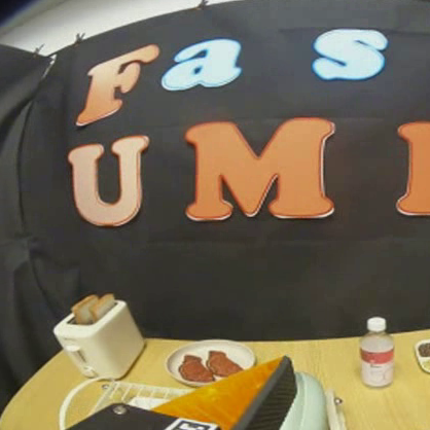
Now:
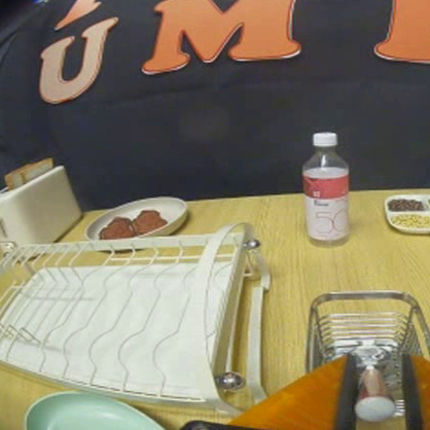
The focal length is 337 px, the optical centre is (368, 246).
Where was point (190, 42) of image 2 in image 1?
[231, 190]
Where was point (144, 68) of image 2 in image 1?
[189, 212]
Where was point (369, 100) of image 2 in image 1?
[395, 254]
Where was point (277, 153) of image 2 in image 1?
[319, 304]
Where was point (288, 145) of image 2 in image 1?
[329, 297]
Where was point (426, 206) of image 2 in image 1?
out of view
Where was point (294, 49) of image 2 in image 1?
[328, 208]
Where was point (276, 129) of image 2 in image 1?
[317, 282]
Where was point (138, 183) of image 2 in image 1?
[190, 318]
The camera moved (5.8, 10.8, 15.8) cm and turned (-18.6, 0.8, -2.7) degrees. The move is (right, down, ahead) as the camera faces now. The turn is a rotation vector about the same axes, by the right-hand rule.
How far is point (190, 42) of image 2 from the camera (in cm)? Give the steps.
In image 1: (231, 190)
Lens distortion: too large to triangulate
Depth by eye ≈ 50.3 cm
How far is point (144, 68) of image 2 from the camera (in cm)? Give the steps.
In image 1: (189, 212)
Lens distortion: too large to triangulate
Depth by eye ≈ 51.1 cm
